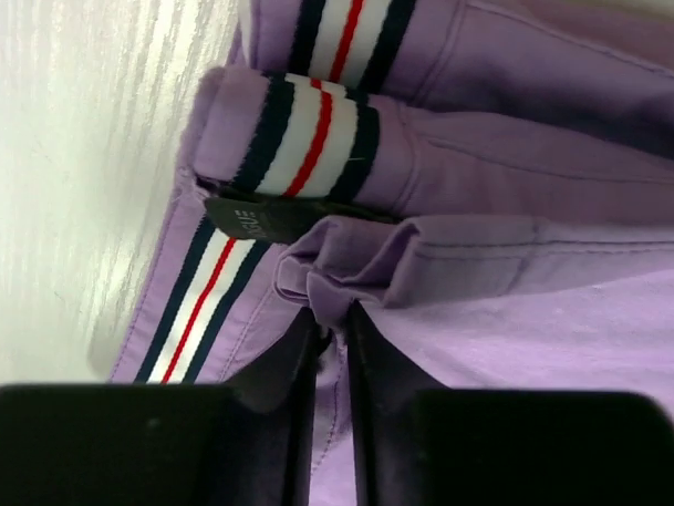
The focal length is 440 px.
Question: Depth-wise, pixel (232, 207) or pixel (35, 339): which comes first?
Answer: pixel (232, 207)

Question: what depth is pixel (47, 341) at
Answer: approximately 7.5 inches

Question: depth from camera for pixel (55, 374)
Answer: approximately 8.2 inches

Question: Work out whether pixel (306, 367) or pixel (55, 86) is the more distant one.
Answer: pixel (55, 86)

